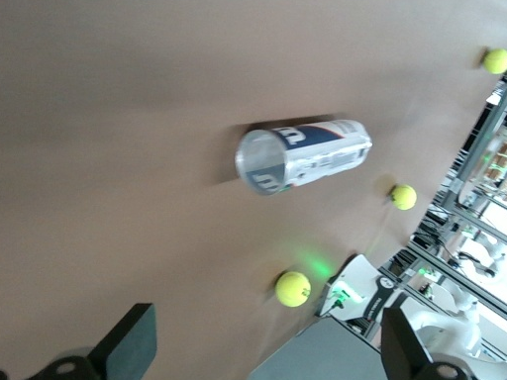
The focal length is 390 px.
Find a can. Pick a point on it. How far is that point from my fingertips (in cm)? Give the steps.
Where the fingertips would meet: pixel (269, 328), depth ~ 16.4 cm
Can: pixel (302, 154), depth ~ 43.6 cm
Ahead = object depth - fingertip depth = 43.6 - 16.4 = 27.2 cm
Right of the fingertips ~ 2.1 cm
Down from the fingertips ~ -9.5 cm
Total distance = sqrt(ahead**2 + right**2 + down**2) = sqrt(27.2**2 + 2.1**2 + (-9.5)**2) = 28.9 cm
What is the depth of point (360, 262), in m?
1.094
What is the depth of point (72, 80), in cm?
26.7
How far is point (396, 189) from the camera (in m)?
1.052
